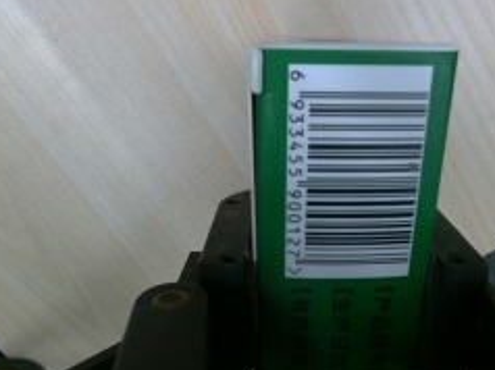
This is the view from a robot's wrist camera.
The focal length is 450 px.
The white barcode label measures 21 mm across.
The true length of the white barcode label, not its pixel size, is 35 mm.
